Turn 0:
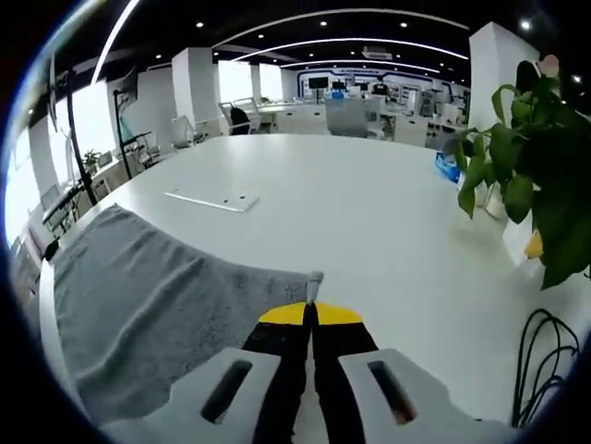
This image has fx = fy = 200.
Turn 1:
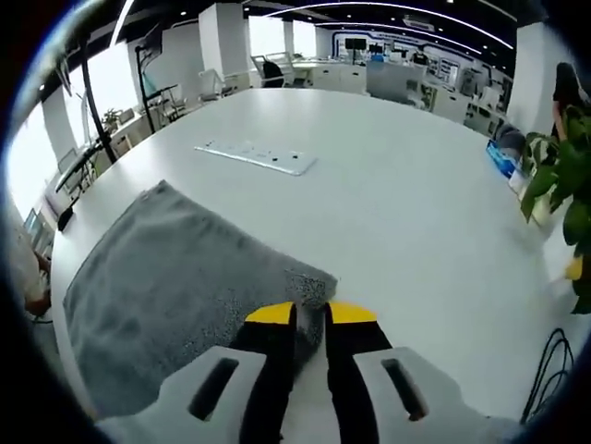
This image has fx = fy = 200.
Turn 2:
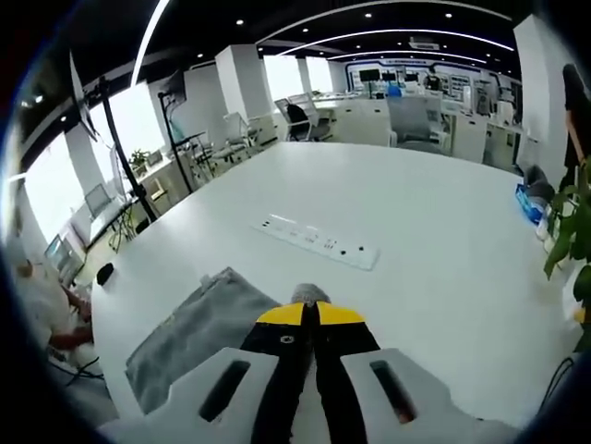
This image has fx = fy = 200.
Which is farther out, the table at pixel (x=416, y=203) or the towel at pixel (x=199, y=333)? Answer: table
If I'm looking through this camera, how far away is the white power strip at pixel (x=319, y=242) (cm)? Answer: 37.4
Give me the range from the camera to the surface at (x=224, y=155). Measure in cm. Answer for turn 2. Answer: 272.9
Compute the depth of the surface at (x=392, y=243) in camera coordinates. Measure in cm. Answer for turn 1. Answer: 18.9
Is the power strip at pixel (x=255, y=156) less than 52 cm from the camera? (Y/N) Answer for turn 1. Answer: Y
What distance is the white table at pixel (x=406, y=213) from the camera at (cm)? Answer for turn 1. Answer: 21.7
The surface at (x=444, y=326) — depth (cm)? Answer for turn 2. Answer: 18.7
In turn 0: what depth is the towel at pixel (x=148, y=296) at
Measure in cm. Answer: 17.1
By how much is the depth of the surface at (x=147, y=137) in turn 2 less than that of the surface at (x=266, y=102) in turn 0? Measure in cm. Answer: 197.5
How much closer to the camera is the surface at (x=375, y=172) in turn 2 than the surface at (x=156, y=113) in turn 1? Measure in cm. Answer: 89.4
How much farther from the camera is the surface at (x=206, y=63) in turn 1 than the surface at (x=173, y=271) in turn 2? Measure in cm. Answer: 259.5
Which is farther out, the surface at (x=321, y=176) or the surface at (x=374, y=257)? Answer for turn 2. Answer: surface at (x=321, y=176)
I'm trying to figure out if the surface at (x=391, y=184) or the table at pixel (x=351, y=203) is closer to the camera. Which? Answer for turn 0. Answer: table at pixel (x=351, y=203)
